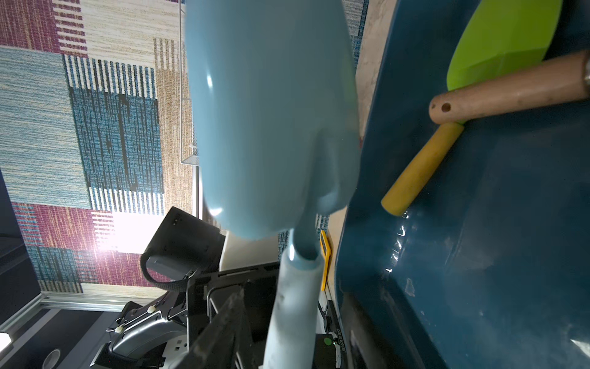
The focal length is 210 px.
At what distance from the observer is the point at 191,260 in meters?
0.21

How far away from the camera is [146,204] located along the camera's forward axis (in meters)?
0.64

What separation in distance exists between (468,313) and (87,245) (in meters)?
0.95

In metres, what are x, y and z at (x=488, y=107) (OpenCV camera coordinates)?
(0.132, -0.047, 0.138)

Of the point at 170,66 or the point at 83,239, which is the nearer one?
the point at 170,66

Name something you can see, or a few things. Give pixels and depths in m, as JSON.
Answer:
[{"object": "yellow handle", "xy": [421, 169], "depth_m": 0.207}]

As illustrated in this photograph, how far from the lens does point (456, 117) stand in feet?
0.52

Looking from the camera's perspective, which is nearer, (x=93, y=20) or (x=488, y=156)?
(x=488, y=156)

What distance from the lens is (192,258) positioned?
0.21m

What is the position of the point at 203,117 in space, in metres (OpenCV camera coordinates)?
(-0.026, -0.018, 0.062)

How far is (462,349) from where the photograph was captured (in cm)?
17.2

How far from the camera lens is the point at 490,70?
0.525 feet

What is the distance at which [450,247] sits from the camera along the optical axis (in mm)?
192

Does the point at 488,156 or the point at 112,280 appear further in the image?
the point at 112,280

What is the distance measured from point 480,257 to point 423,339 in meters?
0.10

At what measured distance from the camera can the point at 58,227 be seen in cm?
64.5

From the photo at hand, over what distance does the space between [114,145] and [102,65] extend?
188 millimetres

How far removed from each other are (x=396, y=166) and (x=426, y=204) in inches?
1.91
